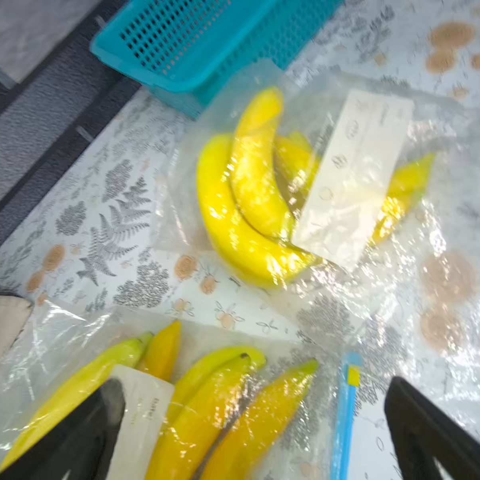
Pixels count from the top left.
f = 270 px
Q: how far to the label at pixel (348,192) from the fingertips
[centimetres] Number only.
A: 15.6
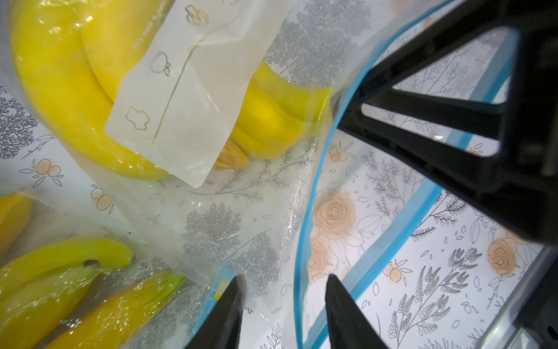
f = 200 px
Q: how far to the banana at pixel (107,327) from the fingertips
[centimetres] Number only.
A: 11.8
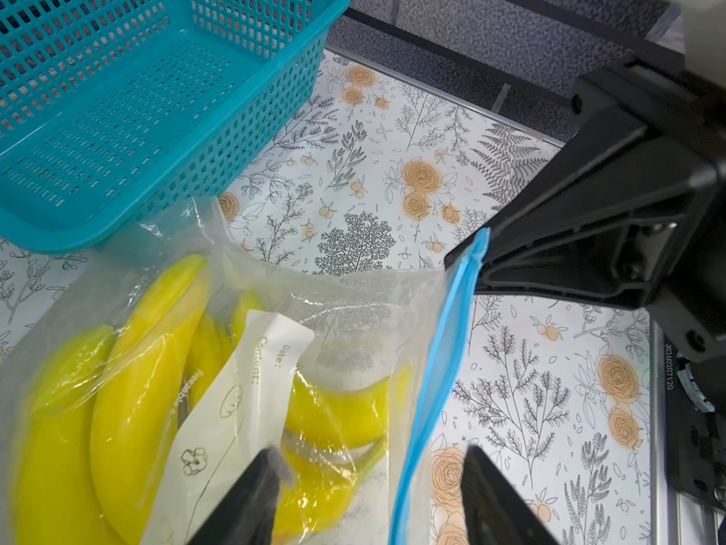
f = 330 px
Q: how far to the banana at pixel (135,415) from the fingertips
[centimetres] Number only.
A: 13.8
